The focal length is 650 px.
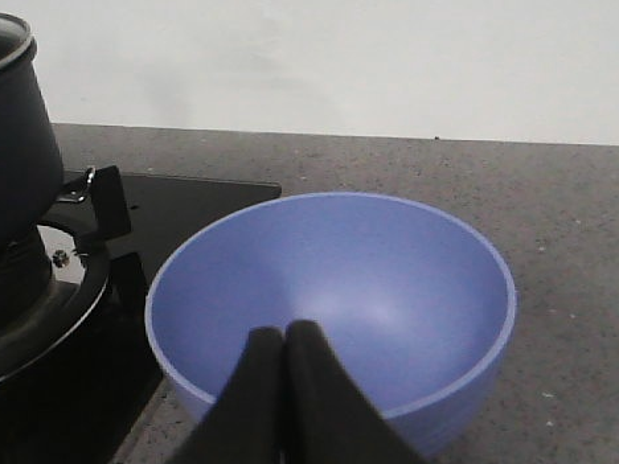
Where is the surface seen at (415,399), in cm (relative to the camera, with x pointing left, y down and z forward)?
(-4.7, 7.4, 29.3)

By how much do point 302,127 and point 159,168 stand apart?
0.13 metres

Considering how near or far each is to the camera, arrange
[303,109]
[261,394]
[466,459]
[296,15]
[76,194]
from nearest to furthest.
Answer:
[261,394], [466,459], [76,194], [296,15], [303,109]

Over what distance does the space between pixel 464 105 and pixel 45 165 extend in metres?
0.33

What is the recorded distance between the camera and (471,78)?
1.661 feet

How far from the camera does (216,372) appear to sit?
0.30 m

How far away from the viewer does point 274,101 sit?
0.56 m

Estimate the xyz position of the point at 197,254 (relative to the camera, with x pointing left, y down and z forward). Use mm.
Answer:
(53, 11, 305)

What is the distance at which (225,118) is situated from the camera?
58.6cm

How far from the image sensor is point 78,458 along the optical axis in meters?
0.29

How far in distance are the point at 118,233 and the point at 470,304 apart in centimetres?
23.5

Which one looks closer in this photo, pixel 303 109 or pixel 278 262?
pixel 278 262

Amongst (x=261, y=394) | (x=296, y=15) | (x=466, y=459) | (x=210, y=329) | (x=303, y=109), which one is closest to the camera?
(x=261, y=394)

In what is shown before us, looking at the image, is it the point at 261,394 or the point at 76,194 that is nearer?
the point at 261,394

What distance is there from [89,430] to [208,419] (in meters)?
0.25

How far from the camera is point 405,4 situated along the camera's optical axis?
1.605 ft

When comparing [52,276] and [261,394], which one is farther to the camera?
[52,276]

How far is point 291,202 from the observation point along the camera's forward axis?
0.33 metres

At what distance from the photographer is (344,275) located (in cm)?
33.2

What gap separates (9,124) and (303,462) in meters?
0.28

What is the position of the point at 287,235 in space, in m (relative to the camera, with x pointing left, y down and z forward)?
(0.011, 0.002, 0.331)

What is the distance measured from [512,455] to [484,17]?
0.33 meters

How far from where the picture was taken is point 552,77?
49.0 cm
